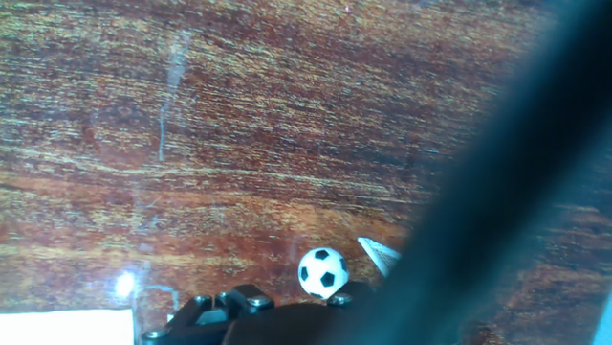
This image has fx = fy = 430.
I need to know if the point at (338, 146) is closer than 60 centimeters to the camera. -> yes
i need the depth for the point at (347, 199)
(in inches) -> Close to 13 inches.
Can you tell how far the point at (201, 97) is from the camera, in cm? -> 28 centimeters.
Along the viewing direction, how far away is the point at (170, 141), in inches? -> About 11 inches.
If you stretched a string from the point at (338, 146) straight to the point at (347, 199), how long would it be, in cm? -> That's roughly 4 centimeters.
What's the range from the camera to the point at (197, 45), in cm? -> The depth is 27 centimeters.
